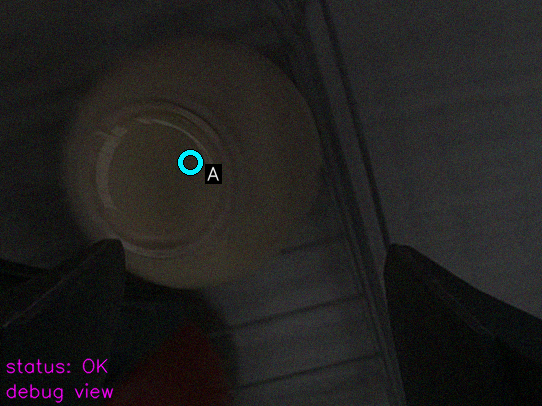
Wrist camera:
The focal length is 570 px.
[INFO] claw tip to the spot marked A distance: 7 centimeters
